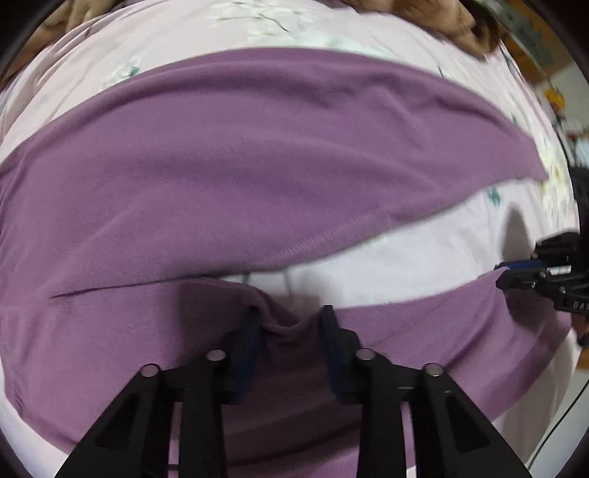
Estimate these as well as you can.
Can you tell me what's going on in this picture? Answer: Black robot grippers are handling a purple garment laid out on a pale sheet with a floral pattern.
Depth reading at the point at (292, 273)? Tell me briefly. Answer: About 12.2 centimetres from the camera.
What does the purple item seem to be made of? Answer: Soft, stretchy-looking fabric
